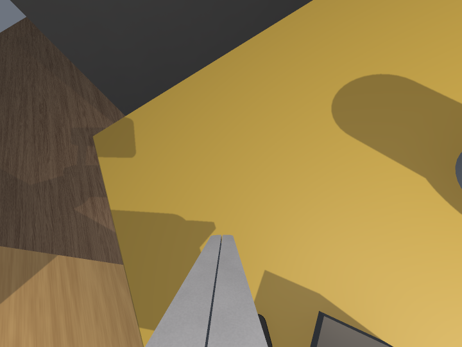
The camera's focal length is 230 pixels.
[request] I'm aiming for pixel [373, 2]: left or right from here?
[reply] Right
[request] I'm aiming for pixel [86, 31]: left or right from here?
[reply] Left
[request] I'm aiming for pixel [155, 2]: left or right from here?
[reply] Left
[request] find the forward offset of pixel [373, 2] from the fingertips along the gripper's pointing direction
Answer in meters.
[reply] 0.156 meters
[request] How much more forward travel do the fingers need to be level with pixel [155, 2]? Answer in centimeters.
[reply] 31.5 centimeters
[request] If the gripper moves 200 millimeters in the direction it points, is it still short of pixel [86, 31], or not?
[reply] Yep
